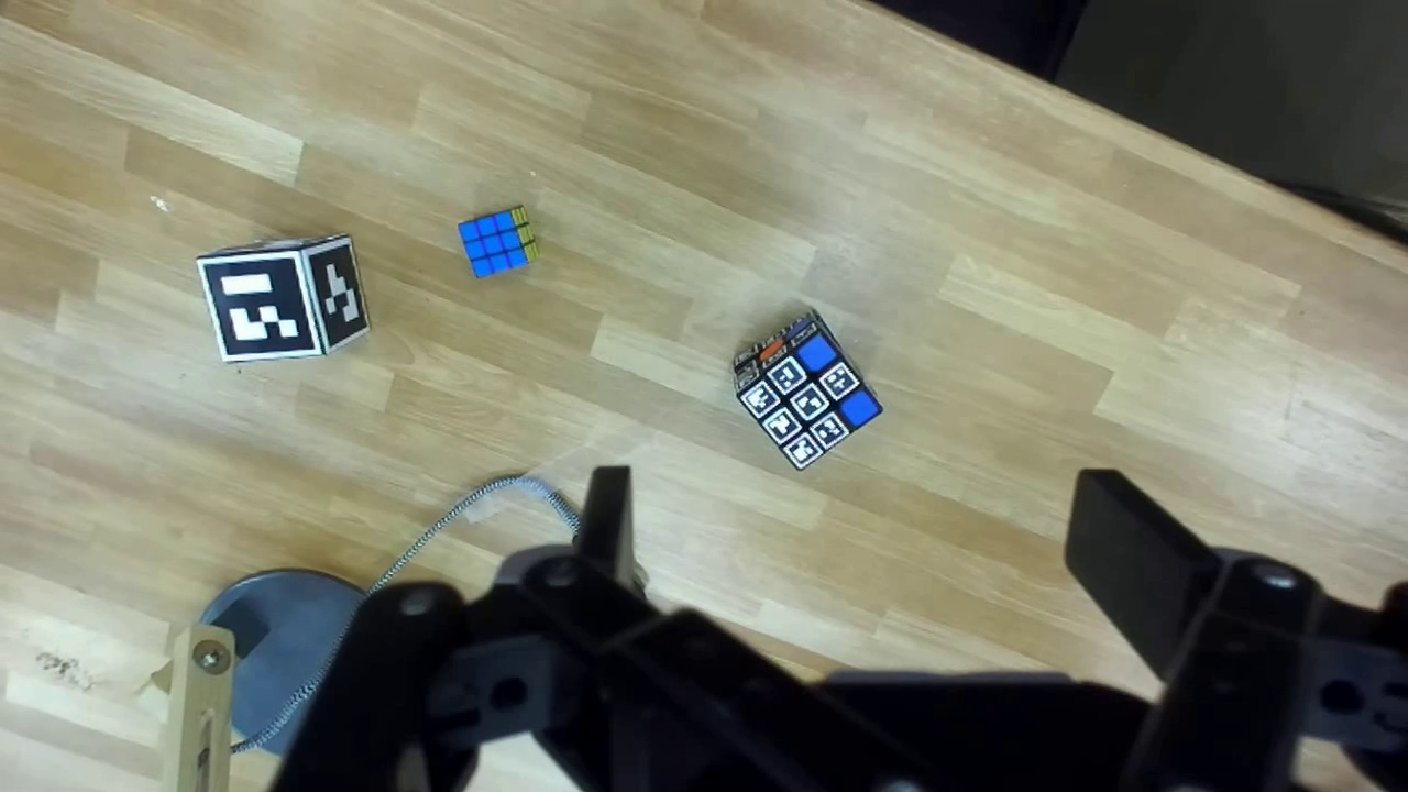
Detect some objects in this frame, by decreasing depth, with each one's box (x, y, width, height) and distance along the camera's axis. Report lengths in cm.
1. round dark gray base: [200, 569, 164, 187], 51.1 cm
2. light wooden stick: [162, 625, 72, 167], 42.3 cm
3. blue Rubik's cube: [459, 206, 80, 72], 41.6 cm
4. blue Rubik's cube: [734, 311, 148, 159], 40.8 cm
5. black and white marker cube: [197, 234, 173, 128], 39.8 cm

